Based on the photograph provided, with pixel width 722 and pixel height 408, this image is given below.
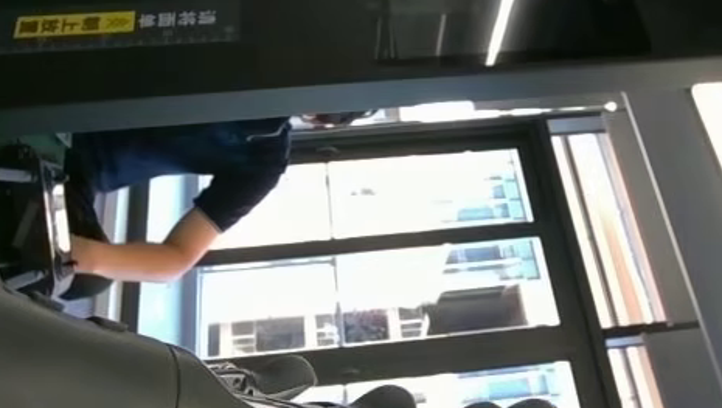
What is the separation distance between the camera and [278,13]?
0.541 meters

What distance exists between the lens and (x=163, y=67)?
51.7cm

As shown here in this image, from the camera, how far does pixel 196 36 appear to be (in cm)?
53.0

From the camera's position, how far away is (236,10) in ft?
1.775

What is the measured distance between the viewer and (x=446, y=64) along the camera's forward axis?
52.4 cm

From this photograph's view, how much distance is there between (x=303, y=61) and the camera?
519 millimetres

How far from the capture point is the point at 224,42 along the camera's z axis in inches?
20.71

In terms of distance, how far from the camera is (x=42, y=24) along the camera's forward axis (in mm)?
548
